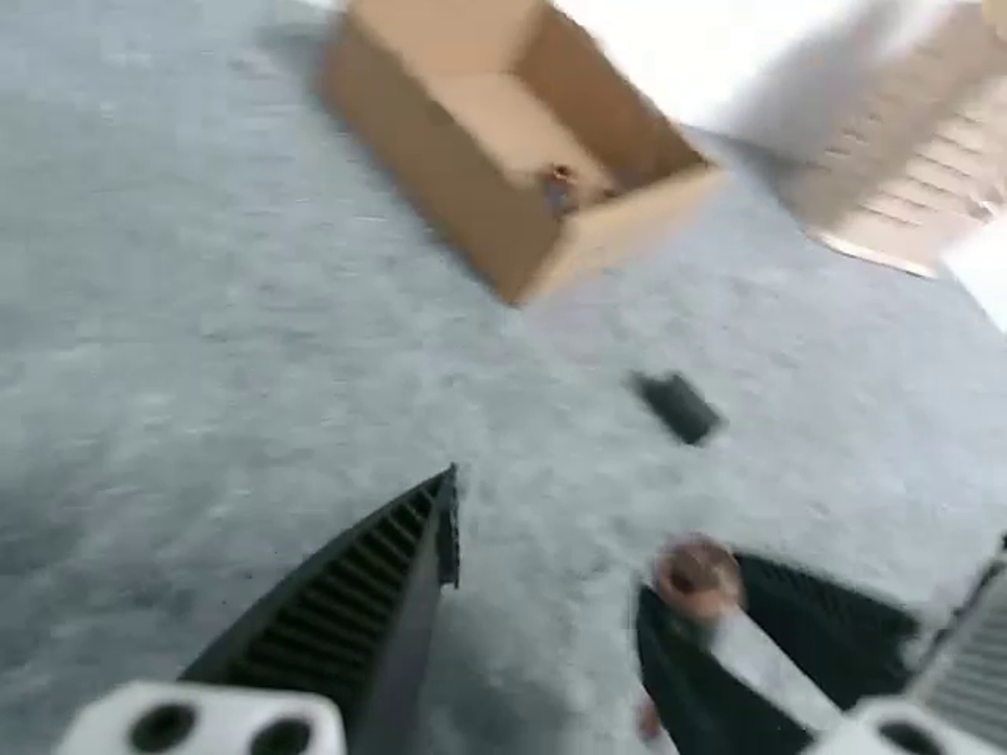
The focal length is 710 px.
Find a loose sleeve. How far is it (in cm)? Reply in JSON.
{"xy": [678, 406], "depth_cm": 31.5}
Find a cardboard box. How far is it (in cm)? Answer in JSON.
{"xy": [441, 159], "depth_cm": 31.9}
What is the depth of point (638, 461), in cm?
30.2
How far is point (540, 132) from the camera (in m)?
0.432
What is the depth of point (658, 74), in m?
0.504
